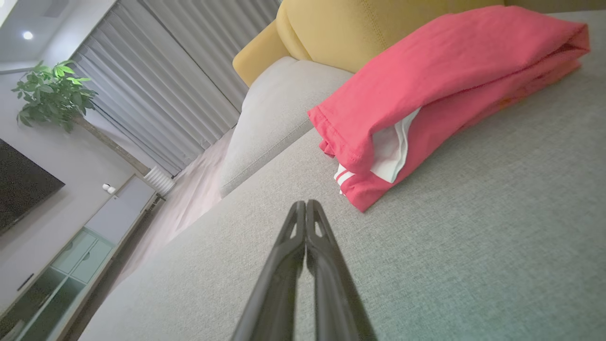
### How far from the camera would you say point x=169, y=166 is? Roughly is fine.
Maybe 160 inches.

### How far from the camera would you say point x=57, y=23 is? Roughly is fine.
Maybe 107 inches.

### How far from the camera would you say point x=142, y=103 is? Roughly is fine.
Maybe 137 inches.

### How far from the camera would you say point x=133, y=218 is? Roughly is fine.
Maybe 100 inches.

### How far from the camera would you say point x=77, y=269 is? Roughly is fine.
Maybe 72 inches.

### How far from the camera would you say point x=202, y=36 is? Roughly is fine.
Maybe 125 inches.

